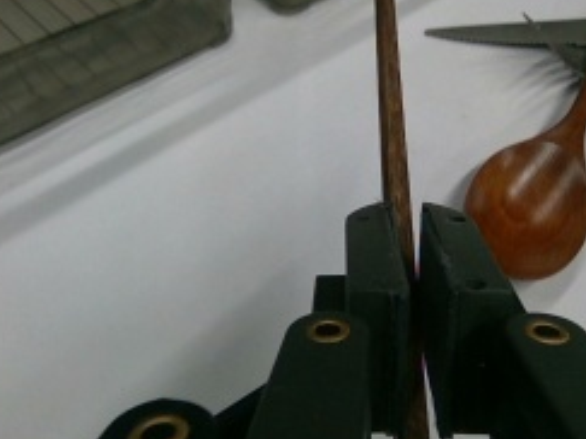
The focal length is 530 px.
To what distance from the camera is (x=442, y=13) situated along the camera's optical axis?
24.3 cm

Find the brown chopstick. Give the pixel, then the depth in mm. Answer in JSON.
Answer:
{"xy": [394, 116], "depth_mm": 128}

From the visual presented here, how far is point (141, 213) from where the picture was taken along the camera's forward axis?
0.177m

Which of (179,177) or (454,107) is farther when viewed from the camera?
(454,107)

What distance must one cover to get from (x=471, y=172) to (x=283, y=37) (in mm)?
101

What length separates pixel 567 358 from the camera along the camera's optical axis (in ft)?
0.202

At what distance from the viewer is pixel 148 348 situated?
0.153 metres

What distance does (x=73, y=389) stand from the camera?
147mm

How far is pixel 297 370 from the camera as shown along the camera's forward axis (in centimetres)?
6.3

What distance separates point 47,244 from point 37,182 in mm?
25

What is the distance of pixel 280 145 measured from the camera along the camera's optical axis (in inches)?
7.66

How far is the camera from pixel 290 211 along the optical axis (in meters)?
0.179

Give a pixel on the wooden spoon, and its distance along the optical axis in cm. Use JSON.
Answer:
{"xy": [541, 198], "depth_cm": 16.0}

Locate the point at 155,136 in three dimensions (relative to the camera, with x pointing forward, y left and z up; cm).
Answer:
(19.5, 4.9, 3.0)

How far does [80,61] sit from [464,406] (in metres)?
0.166

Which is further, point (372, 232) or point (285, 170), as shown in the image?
point (285, 170)

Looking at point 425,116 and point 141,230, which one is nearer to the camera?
point 141,230

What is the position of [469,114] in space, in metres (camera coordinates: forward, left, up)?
(0.206, -0.072, 0.043)

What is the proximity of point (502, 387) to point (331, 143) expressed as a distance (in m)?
0.137
